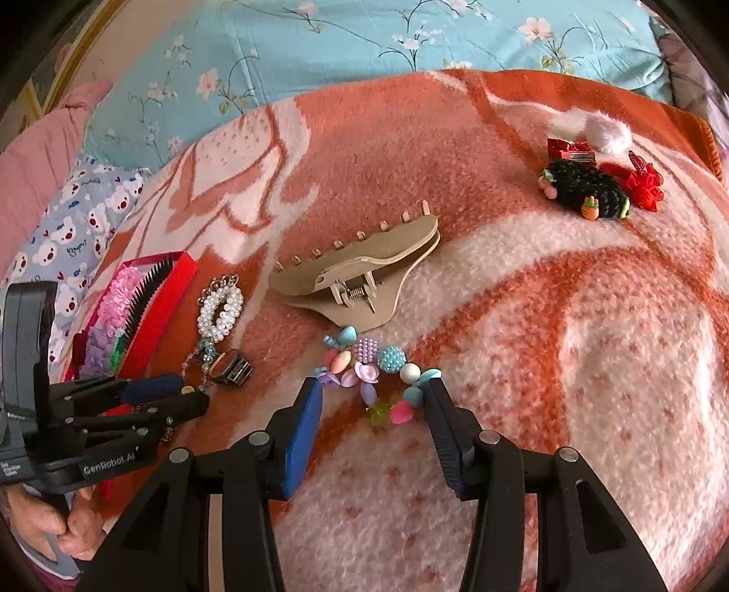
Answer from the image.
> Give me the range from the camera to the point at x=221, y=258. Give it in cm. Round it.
29
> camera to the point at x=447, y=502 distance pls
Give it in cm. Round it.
9
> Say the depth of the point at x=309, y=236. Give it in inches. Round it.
9
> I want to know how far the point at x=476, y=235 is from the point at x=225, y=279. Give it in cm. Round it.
24
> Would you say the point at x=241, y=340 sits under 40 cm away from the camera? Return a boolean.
true
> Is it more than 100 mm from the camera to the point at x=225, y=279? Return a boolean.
true
